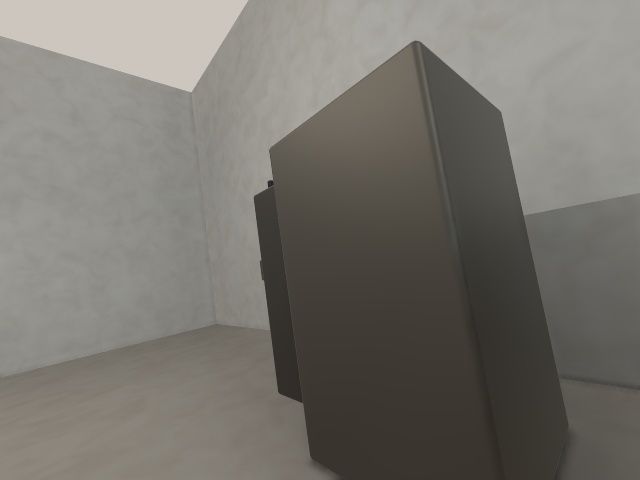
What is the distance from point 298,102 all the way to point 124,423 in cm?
440.2

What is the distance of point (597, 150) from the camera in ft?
6.681

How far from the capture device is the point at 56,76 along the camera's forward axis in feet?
19.154

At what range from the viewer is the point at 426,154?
99.8 cm

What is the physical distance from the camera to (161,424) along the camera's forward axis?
7.333 ft

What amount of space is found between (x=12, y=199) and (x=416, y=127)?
23.526 ft

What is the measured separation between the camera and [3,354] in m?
4.751

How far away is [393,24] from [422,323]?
3481 millimetres

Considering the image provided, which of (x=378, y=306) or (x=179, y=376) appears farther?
(x=179, y=376)

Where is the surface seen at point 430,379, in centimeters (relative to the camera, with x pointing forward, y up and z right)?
(102.3, -50.1, 39.7)

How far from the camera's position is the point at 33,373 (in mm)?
4646

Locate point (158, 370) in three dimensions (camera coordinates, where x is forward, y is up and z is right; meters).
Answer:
(3.756, -1.720, -2.128)

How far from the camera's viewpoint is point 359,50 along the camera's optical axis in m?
3.538

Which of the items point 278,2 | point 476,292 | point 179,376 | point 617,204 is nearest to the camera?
point 476,292

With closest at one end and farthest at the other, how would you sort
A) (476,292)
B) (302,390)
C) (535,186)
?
(476,292)
(302,390)
(535,186)

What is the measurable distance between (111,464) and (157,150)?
6.764 metres

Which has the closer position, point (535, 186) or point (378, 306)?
point (378, 306)

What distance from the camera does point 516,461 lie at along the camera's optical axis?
0.962 meters

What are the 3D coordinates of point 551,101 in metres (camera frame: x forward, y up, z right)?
(2.211, 1.074, 1.795)

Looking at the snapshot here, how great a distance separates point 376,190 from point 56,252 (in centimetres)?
673.5

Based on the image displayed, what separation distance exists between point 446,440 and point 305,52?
484.9 cm

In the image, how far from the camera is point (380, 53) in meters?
3.319

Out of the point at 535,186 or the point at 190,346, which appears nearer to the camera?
the point at 535,186
